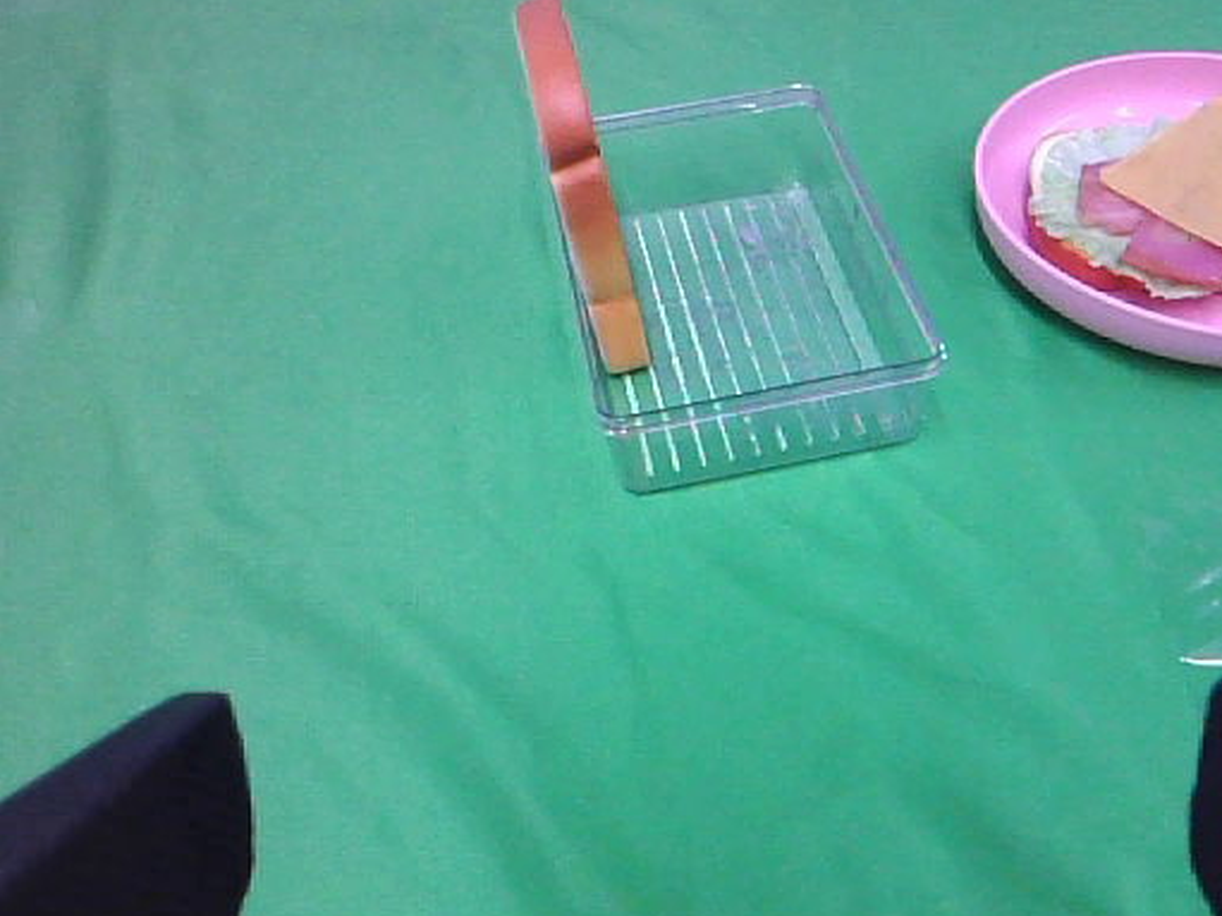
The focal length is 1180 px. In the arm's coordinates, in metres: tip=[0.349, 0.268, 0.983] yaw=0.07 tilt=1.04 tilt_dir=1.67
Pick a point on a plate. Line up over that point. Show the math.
Plate: at (1204, 331)
Spot straight below the gripper: below the picture
Error right in the picture ≈ 0.184 m
Error up in the picture ≈ 0.282 m
Picture right, in the arm's axes = (cos(yaw), sin(yaw)) = (cos(0.07), sin(0.07)) = (0.998, 0.070)
Picture up, in the arm's axes = (-sin(yaw), cos(yaw)) = (-0.070, 0.998)
Move = error right × picture right + error up × picture up = 0.184 × (0.998, 0.070) + 0.282 × (-0.070, 0.998) = (0.164, 0.294) m
Target = tip + move = (0.349, 0.268) + (0.164, 0.294) = (0.513, 0.562) m
Distance to move = √(0.164² + 0.294²) = 0.337 m
Lined up already (within 0.02 m)? 0.337 ≥ 0.02, so no
